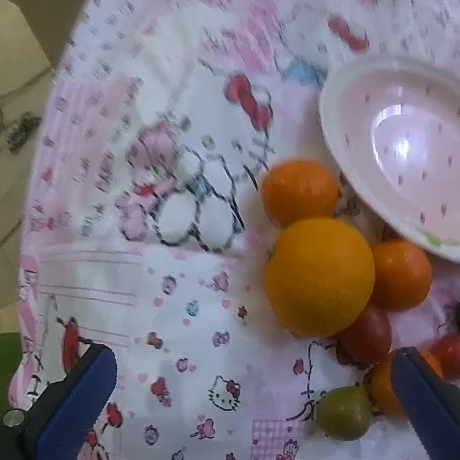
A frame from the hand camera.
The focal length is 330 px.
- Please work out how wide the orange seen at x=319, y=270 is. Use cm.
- 5.4 cm.
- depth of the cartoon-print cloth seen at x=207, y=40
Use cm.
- 21.5 cm.
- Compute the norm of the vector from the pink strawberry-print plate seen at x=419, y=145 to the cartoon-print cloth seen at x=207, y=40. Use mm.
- 192 mm.
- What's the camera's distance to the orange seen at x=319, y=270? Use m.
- 0.146 m.
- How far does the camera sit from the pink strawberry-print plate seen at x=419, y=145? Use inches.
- 9.3 in.
